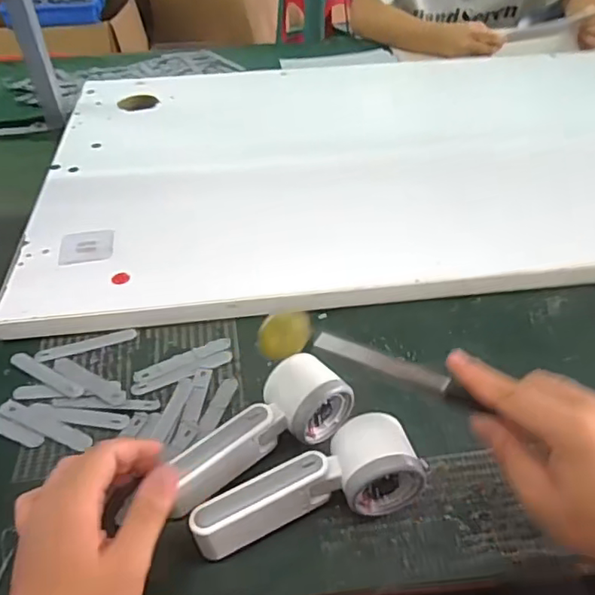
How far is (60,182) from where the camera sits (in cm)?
74.0

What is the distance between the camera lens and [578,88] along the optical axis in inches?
40.66

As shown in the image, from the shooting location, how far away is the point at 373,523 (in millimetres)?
423

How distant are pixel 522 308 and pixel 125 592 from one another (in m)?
0.45

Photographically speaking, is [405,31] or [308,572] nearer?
[308,572]

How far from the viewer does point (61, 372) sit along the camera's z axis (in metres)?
0.54

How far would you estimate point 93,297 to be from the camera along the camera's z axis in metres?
0.58

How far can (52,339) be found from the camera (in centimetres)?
56.4

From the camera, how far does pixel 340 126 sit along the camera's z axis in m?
0.97

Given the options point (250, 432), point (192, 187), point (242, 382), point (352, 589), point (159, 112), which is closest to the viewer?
point (352, 589)

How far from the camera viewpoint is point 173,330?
574 millimetres

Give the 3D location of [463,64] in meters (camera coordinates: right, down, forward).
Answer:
(0.312, -0.437, 1.068)

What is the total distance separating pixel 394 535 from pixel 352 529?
3.1 cm

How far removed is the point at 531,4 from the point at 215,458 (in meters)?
1.30

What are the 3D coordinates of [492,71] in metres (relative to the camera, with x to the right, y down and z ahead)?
(0.365, -0.423, 1.063)

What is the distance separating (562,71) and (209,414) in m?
0.93

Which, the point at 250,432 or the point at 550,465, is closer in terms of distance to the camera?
the point at 550,465

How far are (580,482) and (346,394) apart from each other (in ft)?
0.61

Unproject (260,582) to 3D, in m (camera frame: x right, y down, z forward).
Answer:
(-0.026, 0.199, 0.397)

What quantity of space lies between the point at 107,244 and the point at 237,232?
16.6 cm

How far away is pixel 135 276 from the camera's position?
0.60 metres

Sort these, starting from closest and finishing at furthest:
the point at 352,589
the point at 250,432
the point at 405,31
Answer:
the point at 352,589 → the point at 250,432 → the point at 405,31

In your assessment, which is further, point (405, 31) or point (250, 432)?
point (405, 31)
